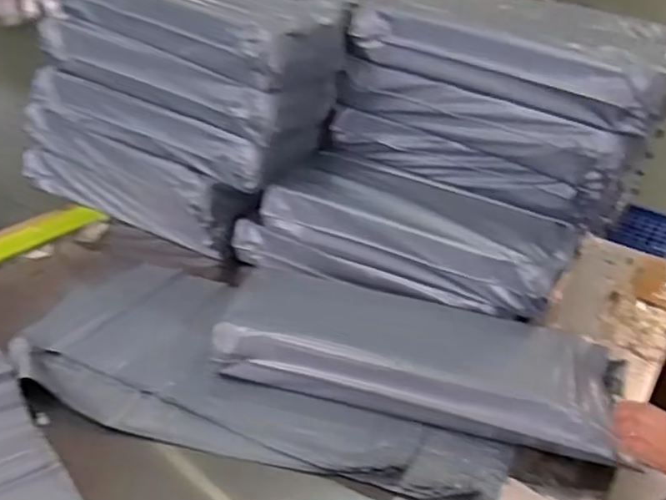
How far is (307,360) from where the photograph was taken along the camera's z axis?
112.3 centimetres

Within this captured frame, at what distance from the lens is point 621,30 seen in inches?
52.42

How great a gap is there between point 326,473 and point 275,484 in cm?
8.0

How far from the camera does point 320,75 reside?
1.45 m

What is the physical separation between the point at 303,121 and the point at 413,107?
24.4 cm

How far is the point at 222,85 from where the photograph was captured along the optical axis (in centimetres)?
130.5

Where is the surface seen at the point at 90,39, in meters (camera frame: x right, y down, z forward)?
(-0.516, -0.444, 1.502)

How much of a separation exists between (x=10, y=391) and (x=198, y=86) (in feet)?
2.21

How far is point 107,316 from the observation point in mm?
1305

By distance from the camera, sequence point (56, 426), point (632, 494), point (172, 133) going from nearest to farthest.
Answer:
1. point (56, 426)
2. point (632, 494)
3. point (172, 133)

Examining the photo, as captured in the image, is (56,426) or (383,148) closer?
(56,426)

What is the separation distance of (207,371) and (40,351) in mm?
298

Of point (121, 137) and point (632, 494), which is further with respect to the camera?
point (121, 137)

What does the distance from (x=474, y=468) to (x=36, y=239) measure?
1120 millimetres

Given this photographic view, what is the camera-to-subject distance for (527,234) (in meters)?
1.29

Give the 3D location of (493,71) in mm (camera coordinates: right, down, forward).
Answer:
(313, -340, 1296)

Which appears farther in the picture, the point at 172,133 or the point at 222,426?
the point at 172,133

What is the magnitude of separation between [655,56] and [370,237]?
0.62 meters

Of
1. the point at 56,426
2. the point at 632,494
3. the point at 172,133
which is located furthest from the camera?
the point at 172,133

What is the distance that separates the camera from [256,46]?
121.7 centimetres

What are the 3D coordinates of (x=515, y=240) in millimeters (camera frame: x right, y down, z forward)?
(353, -16, 1248)

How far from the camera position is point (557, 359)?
111.3 cm

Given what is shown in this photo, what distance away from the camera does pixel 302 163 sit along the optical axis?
151.8 cm
